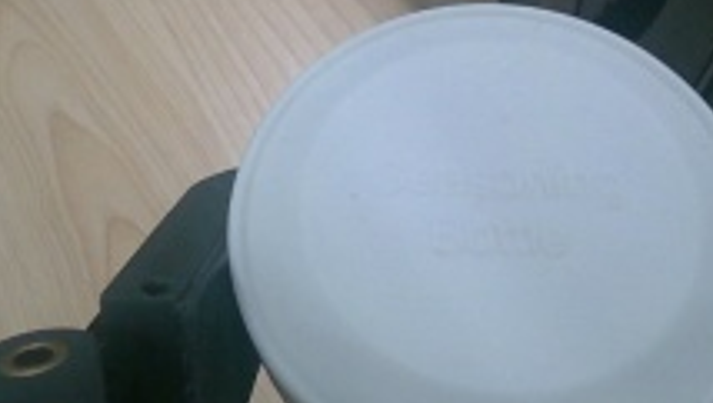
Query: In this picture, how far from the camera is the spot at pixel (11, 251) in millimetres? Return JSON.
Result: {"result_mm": 283}
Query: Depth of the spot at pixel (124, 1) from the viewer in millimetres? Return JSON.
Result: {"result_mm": 346}
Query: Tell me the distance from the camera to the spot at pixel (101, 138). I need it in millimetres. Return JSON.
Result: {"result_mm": 307}
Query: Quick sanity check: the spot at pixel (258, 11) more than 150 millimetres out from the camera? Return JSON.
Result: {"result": true}
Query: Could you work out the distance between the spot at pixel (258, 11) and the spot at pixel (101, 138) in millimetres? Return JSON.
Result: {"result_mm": 92}
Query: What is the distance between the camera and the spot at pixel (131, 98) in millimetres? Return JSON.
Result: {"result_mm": 317}
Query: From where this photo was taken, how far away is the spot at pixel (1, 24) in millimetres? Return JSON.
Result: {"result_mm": 343}
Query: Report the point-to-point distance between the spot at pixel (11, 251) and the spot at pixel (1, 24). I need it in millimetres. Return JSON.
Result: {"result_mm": 121}
